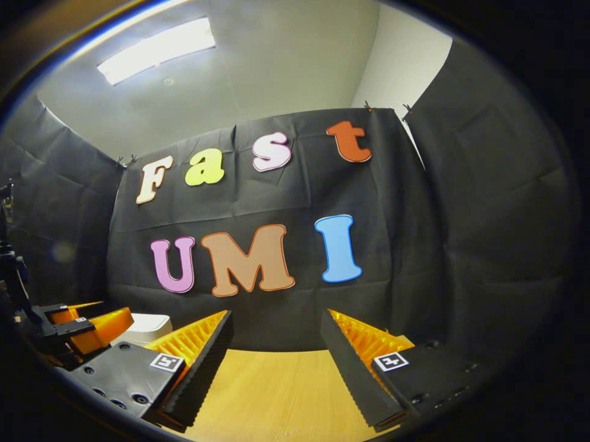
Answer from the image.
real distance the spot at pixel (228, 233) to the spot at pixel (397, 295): 75.5 centimetres
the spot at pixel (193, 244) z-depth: 80.4 centimetres
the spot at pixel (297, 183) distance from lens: 83.7 centimetres
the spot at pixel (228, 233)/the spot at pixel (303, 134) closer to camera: The spot at pixel (228, 233)
